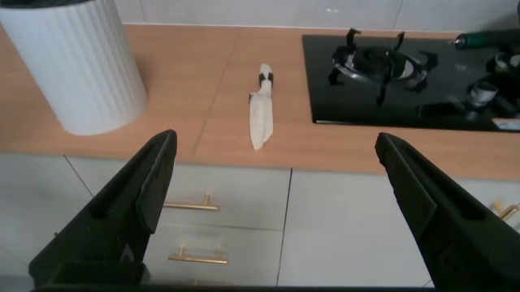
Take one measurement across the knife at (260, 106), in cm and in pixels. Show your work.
True size ≈ 4.2 cm
Edges: (249, 106), (272, 107)
Size in the image = √((272 − 249)² + (107 − 106)²) = 23 px
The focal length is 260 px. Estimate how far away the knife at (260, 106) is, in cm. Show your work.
Distance from the camera = focal length × true size / size in the image = 260 × 4.2 / 23 = 47.5 cm
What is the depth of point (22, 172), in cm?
47.6
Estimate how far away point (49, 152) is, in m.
0.418
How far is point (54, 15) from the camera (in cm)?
32.1
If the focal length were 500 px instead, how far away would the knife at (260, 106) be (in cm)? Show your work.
Distance from the camera = focal length × true size / size in the image = 500 × 4.2 / 23 = 91.3 cm
